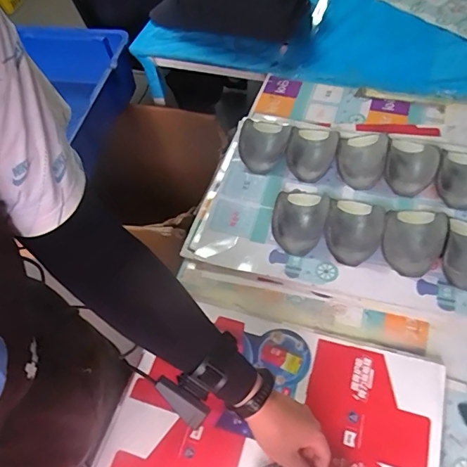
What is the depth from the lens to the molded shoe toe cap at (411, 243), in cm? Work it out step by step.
Edges: (414, 210), (414, 277)
Actual size across the view ~ 12.2 cm
Size in the image = 277 - 210 = 67 px
Focal length ~ 430 px
Distance = focal length * actual size / size in the image = 430 * 12.2 / 67 = 78.3 cm
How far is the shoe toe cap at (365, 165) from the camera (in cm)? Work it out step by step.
Edges: (362, 134), (362, 190)
Actual size across the view ~ 11.3 cm
Size in the image = 190 - 134 = 56 px
Distance = focal length * actual size / size in the image = 430 * 11.3 / 56 = 86.8 cm
